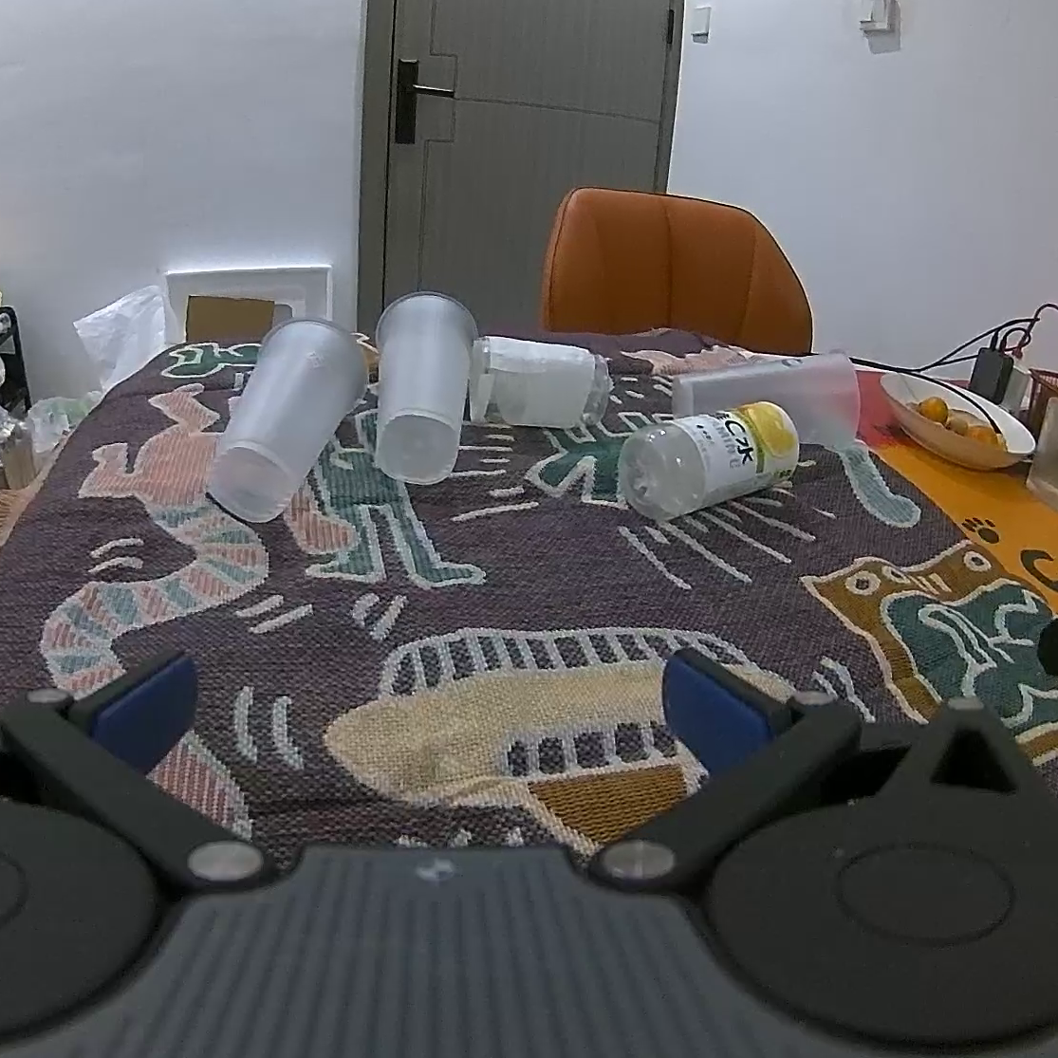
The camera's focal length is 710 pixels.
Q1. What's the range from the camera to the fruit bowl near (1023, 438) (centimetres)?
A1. 57.3

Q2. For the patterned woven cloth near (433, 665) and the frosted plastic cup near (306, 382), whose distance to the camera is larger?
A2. frosted plastic cup

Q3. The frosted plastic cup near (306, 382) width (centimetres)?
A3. 6.2

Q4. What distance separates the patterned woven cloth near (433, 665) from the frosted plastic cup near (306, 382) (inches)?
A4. 8.3

